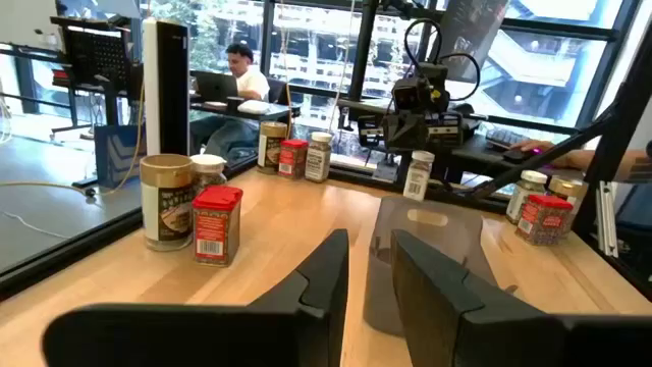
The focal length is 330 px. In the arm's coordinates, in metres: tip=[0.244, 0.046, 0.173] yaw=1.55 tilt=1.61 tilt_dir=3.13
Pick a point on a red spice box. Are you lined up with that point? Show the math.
Red spice box: pixel (216, 204)
Spot straight below the gripper: below the picture
Error right in the picture ≈ -0.129 m
Error up in the picture ≈ 0.256 m
Picture right, in the arm's axes = (cos(yaw), sin(yaw)) = (cos(1.55), sin(1.55)) = (0.021, 1.000)
Picture up, in the arm's axes = (-sin(yaw), cos(yaw)) = (-1.000, 0.021)
Move = error right * picture right + error up * picture up = -0.129 * (0.021, 1.000) + 0.256 * (-1.000, 0.021) = (-0.259, -0.124) m
New position = tip + move = (0.244, 0.046) + (-0.259, -0.124) = (-0.015, -0.078) m
Distance to move = sqrt((-0.259)^2 + (-0.124)^2) = 0.287 m
Lined up (within 0.02 m)? 0.287 >= 0.02, so no
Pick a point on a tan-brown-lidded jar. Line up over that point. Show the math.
Tan-brown-lidded jar: pixel (166, 168)
Spot straight below the gripper: below the picture
Error right in the picture ≈ -0.192 m
Error up in the picture ≈ 0.265 m
Picture right, in the arm's axes = (cos(yaw), sin(yaw)) = (cos(1.55), sin(1.55)) = (0.021, 1.000)
Picture up, in the arm's axes = (-sin(yaw), cos(yaw)) = (-1.000, 0.021)
Move = error right * picture right + error up * picture up = -0.192 * (0.021, 1.000) + 0.265 * (-1.000, 0.021) = (-0.269, -0.186) m
New position = tip + move = (0.244, 0.046) + (-0.269, -0.186) = (-0.025, -0.140) m
Distance to move = sqrt((-0.269)^2 + (-0.186)^2) = 0.327 m
Lined up to begin with (within 0.02 m)? 0.327 >= 0.02, so no
